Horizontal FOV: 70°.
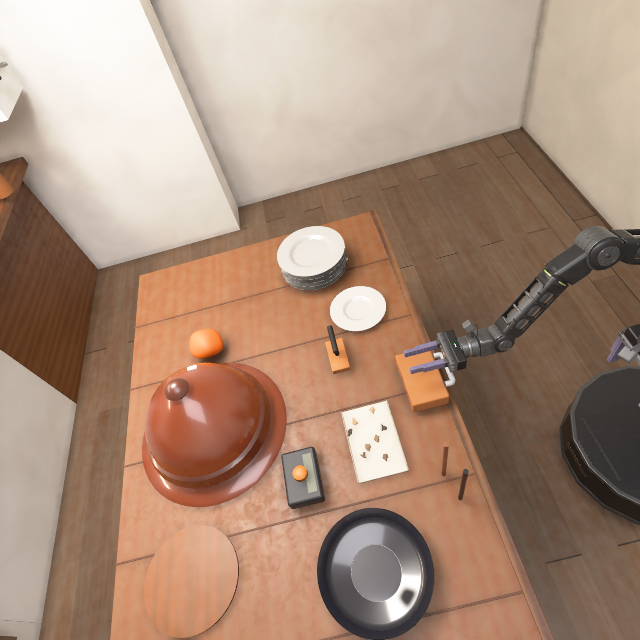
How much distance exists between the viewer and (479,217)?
287.9 cm

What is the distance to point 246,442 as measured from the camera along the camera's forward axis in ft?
4.260

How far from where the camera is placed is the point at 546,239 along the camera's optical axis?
2.674m

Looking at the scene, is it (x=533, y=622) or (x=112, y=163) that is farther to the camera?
(x=112, y=163)

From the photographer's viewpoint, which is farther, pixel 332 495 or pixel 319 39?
pixel 319 39

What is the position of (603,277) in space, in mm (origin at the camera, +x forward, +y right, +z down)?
(2448, 1523, -228)

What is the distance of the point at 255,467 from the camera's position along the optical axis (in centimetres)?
132.8

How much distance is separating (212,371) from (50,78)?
1.969 m

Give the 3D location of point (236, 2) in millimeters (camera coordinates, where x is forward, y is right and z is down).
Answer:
(2403, -440, -1674)

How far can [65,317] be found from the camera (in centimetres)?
273.3

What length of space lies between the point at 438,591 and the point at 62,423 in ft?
7.064

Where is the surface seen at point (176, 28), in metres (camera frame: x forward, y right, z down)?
(2.443, -0.769, -1.563)

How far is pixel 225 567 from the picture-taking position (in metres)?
1.196

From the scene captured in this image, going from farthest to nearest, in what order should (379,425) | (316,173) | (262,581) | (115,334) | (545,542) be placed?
(316,173), (115,334), (545,542), (379,425), (262,581)

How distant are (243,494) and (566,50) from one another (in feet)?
9.602

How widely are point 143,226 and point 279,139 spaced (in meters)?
1.086

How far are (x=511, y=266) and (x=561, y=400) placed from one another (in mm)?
844

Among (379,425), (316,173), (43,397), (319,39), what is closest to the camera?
(379,425)

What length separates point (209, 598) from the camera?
1160 millimetres

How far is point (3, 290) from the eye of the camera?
2274mm

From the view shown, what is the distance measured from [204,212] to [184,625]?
2.487 meters

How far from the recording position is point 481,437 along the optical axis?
2.074 meters
